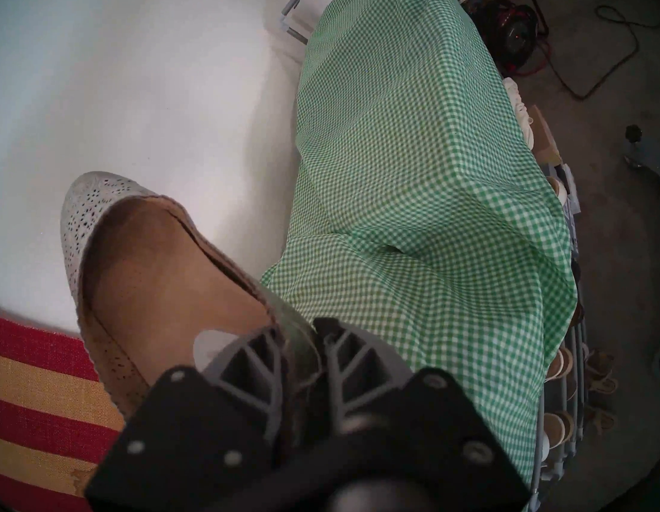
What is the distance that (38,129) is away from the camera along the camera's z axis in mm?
287

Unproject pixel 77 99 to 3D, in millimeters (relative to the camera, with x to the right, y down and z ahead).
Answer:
(-356, -221, 324)

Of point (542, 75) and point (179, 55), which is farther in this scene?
point (542, 75)

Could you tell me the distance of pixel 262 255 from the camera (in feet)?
1.54

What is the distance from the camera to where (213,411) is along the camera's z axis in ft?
0.22

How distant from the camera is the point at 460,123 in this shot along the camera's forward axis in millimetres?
227

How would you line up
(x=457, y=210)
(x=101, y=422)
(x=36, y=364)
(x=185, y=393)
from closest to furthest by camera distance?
1. (x=185, y=393)
2. (x=457, y=210)
3. (x=36, y=364)
4. (x=101, y=422)

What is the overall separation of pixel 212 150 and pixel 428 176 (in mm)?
367

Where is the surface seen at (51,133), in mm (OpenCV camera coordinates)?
(-368, -160, 298)

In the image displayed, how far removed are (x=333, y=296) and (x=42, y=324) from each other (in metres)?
0.33

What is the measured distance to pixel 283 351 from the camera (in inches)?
3.94

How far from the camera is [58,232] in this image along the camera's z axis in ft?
0.96

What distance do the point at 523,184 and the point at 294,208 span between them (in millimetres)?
295

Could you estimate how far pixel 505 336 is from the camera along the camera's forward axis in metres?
0.19

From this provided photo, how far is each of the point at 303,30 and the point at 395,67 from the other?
0.48m

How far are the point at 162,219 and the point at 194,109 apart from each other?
0.38 meters

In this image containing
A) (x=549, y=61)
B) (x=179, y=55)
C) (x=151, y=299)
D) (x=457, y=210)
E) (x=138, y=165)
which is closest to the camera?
(x=151, y=299)

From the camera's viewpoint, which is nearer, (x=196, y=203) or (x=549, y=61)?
(x=196, y=203)

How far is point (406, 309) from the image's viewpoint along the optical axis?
226 mm

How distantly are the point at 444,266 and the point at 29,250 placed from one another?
45.6 centimetres

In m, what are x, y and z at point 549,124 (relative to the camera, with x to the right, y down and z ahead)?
(0.900, -0.524, 1.064)

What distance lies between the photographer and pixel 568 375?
1.685 feet

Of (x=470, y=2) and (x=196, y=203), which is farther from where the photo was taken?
(x=470, y=2)
